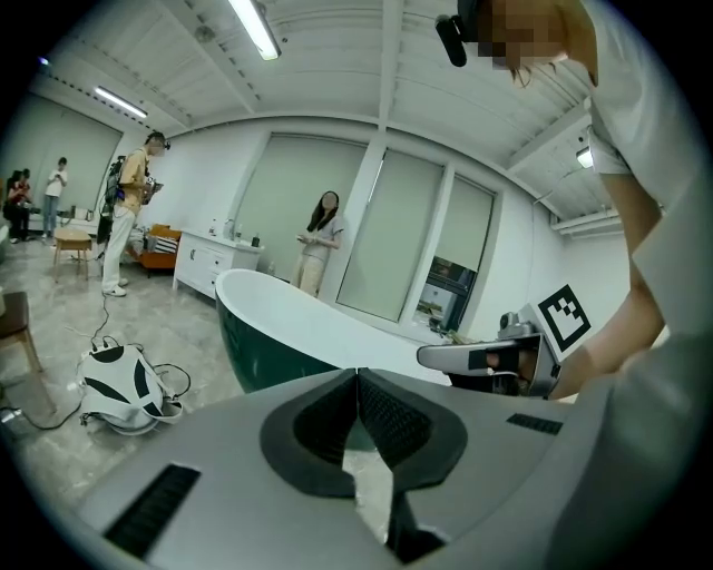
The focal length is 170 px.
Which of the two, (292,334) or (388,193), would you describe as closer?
(292,334)

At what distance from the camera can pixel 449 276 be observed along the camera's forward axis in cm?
205.5

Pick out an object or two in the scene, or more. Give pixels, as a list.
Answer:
- white-and-black canister (124, 384)

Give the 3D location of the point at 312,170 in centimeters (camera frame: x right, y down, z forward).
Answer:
(-59.1, -157.4, 199.5)

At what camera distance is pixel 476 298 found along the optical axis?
6.150 feet

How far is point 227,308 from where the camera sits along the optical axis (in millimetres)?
500

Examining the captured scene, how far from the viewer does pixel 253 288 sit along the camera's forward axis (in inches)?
35.84

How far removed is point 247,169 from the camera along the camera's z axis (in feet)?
6.239

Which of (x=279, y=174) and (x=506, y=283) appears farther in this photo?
(x=279, y=174)

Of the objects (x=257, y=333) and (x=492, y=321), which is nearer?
(x=257, y=333)

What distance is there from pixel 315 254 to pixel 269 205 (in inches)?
44.07

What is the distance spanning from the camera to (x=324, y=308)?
1.141 m

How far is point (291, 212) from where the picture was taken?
2056 millimetres

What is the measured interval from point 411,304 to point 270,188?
96.72 inches

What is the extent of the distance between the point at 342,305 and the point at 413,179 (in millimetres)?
1847

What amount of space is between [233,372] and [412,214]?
2.348m

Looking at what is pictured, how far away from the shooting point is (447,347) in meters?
0.159

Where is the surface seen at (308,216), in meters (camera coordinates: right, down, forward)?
(-0.621, -0.905, 2.048)
